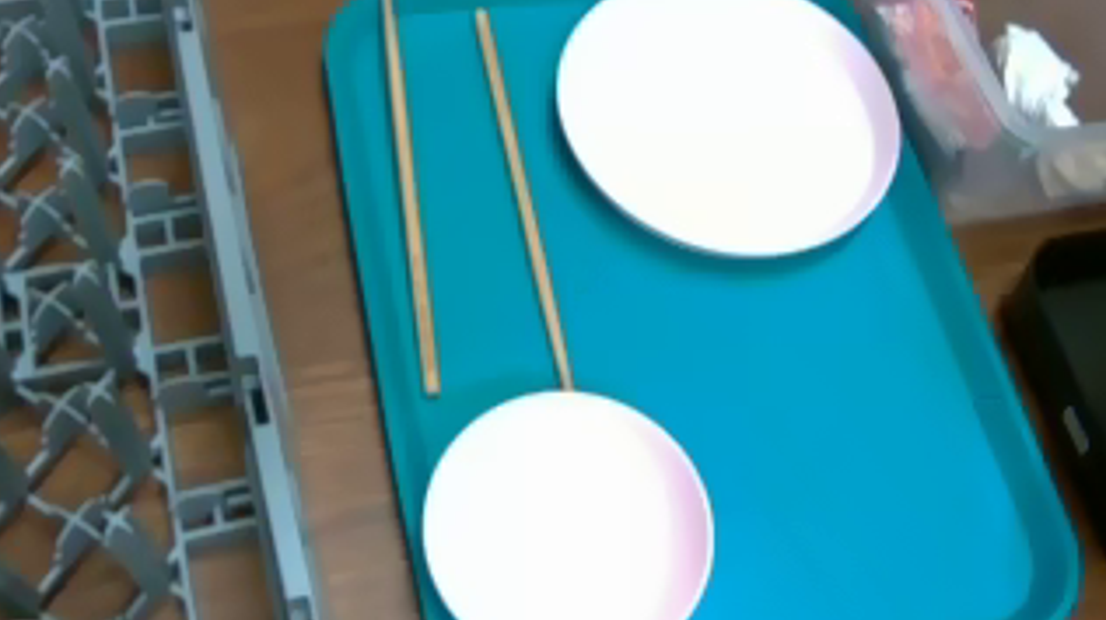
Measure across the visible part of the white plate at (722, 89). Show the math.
Actual span ~ 18.6 cm
Edges: (561, 115), (897, 115)
Span in pixels = 897 - 561 = 336 px
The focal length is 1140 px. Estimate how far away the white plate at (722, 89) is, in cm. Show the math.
Depth = focal length * actual span / span in pixels = 1140 * 18.6 / 336 = 63.1 cm
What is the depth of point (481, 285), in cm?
56.3
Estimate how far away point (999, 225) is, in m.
0.620
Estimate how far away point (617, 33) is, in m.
0.621
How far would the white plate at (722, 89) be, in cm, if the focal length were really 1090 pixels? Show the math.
Depth = focal length * actual span / span in pixels = 1090 * 18.6 / 336 = 60.3 cm
